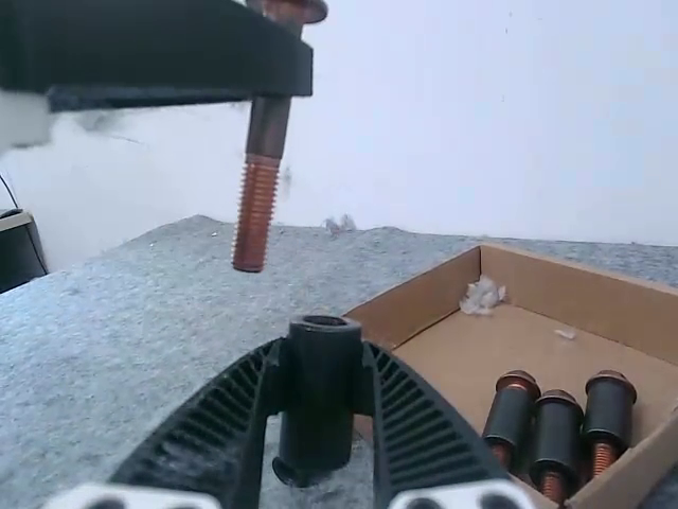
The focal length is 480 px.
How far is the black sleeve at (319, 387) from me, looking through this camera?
Measured from the camera, the black sleeve at (319, 387) is 0.12 m away.

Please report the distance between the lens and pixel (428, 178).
Along the camera's viewing axis, pixel (428, 178) is 0.48 m out.

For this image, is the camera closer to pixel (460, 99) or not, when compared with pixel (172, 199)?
Yes.

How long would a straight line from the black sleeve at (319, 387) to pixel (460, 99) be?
In the real scene, the black sleeve at (319, 387) and pixel (460, 99) are separated by 0.37 m, point to point.

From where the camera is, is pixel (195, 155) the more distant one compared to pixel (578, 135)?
Yes.

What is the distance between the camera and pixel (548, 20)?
Relative to the camera, pixel (548, 20) sits at a depth of 0.37 m.

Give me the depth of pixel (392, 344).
The depth at pixel (392, 344) is 0.30 m.

